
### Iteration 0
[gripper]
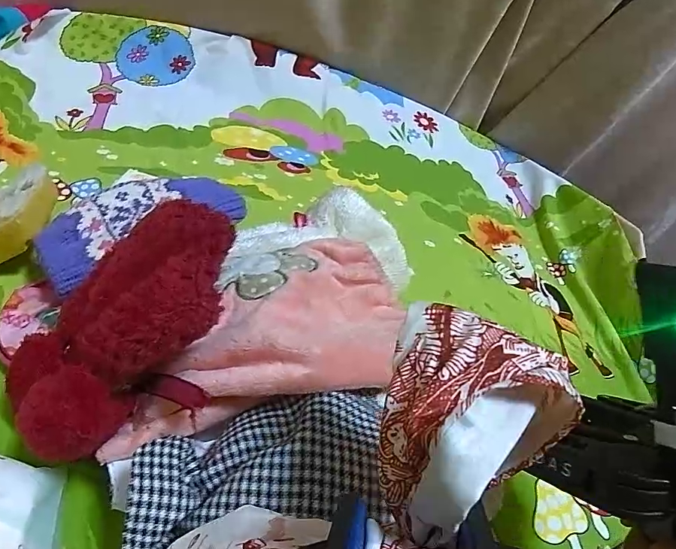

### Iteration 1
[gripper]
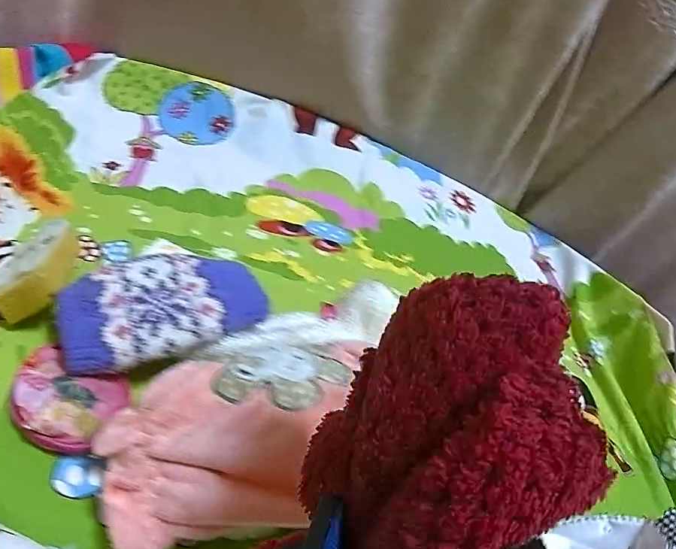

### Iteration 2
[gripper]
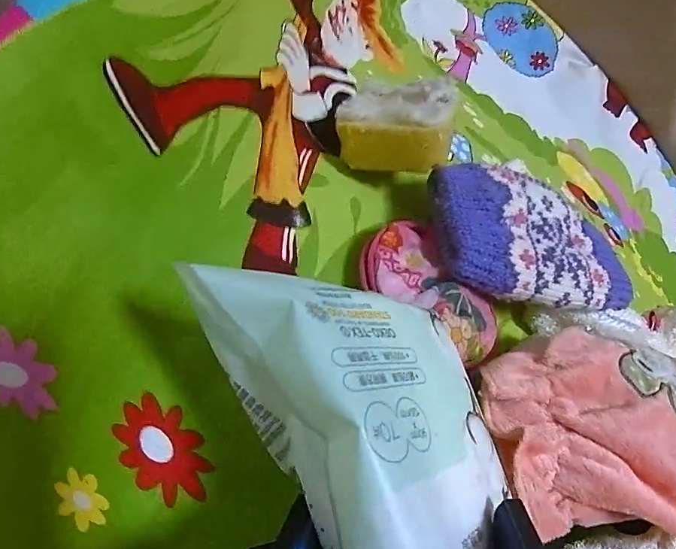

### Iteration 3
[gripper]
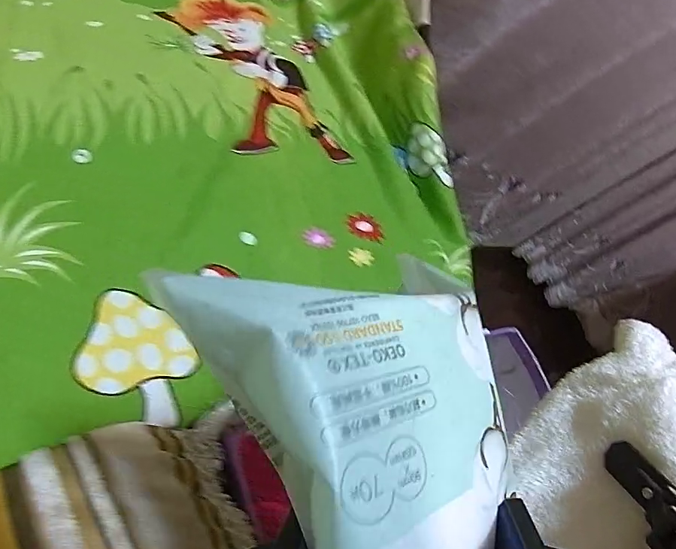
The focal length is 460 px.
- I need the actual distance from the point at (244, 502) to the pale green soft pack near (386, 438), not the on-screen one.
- 13.2 cm
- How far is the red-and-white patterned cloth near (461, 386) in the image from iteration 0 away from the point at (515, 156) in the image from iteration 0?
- 73.2 cm
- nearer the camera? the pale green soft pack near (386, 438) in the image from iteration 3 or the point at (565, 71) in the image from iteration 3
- the pale green soft pack near (386, 438) in the image from iteration 3
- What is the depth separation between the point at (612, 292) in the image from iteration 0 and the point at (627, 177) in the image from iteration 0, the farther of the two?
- 14.9 cm
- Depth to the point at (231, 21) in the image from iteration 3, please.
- 42.6 cm
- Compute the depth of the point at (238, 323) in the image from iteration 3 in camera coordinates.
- 8.8 cm
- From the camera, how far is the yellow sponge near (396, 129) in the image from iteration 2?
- 20.6 cm
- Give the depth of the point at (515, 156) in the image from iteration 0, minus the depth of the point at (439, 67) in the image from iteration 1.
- 21.0 cm
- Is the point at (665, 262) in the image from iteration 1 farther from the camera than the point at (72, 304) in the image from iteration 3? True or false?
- true
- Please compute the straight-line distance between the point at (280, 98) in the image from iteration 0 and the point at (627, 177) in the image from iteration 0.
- 58.3 cm
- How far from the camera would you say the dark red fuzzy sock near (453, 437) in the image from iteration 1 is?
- 8.8 cm
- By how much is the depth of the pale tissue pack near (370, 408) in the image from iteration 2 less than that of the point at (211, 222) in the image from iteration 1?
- 33.8 cm
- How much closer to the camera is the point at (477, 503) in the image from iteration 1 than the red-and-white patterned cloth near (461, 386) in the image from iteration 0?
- 2.9 cm
